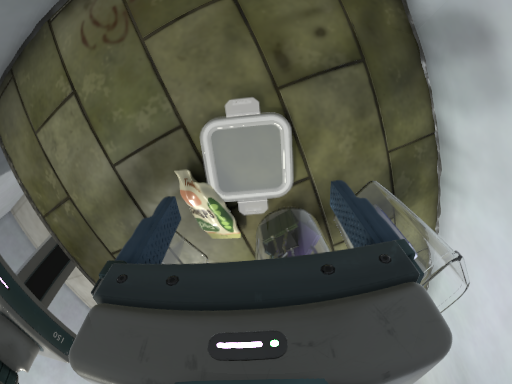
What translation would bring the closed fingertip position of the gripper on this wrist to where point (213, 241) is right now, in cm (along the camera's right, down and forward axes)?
(-5.2, 5.7, 12.5)

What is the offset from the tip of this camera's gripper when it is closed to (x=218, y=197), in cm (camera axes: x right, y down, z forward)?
(-3.7, -0.1, 7.2)

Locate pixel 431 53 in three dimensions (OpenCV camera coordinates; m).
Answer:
(0.191, -0.151, 0.169)

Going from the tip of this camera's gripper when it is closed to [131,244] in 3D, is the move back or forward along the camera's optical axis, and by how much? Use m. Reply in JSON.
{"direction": "back", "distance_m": 0.055}

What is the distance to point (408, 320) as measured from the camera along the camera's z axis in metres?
0.044

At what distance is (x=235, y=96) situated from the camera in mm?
213

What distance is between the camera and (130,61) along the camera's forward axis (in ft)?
0.622

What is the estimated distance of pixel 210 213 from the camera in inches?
9.72

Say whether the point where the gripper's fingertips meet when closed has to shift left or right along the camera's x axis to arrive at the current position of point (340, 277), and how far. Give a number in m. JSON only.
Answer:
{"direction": "right", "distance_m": 0.028}

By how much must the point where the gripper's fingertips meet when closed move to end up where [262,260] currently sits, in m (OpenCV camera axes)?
(0.004, 0.017, -0.088)

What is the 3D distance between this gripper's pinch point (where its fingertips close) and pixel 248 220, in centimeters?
11.5

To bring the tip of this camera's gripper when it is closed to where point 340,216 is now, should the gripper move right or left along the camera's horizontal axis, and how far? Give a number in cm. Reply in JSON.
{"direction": "right", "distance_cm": 5.6}

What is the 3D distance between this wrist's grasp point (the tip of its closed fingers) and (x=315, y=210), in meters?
0.131

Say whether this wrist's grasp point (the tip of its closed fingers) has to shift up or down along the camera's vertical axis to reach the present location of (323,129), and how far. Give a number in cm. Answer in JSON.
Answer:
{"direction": "up", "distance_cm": 7.1}

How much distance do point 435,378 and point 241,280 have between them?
28.17 inches

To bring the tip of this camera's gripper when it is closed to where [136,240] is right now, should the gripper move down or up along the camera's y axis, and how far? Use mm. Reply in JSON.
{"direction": "down", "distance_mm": 20}

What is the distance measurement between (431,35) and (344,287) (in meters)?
0.265

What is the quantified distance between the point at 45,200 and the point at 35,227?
1.881 m

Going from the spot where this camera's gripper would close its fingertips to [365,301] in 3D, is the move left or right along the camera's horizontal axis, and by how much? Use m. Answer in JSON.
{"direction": "right", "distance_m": 0.032}

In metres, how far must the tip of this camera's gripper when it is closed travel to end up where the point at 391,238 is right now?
0.097
